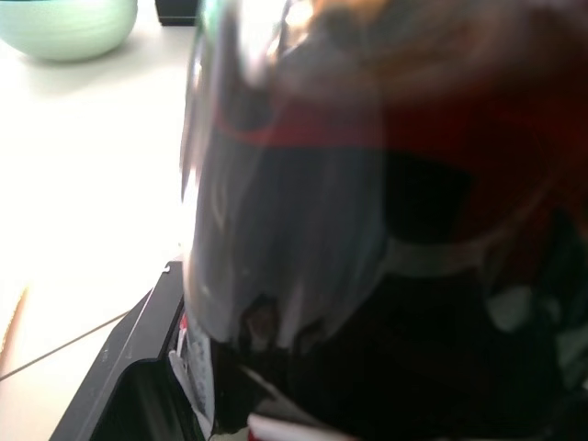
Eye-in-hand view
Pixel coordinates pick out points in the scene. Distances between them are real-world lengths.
**Tell me the distance between point (62, 73) and point (37, 299).**
9.1 in.

**What's the camera's distance to point (137, 345)?**
2.5 in.

**What depth would a depth sensor at the camera report for point (62, 73)?**
11.8 in.

**What's the camera depth reading for point (37, 299)?**
5.9 in.

**Is distance camera to point (90, 39) smaller than 7 in? (Y/N)**
N.

**Find the real distance, not the image one, between point (90, 39) and point (91, 367).**
12.8 in.

**As seen in the photo, which lies farther from the camera: point (139, 355) or point (39, 26)?**
Point (39, 26).

**what depth is point (91, 367) at**
2.4 in.

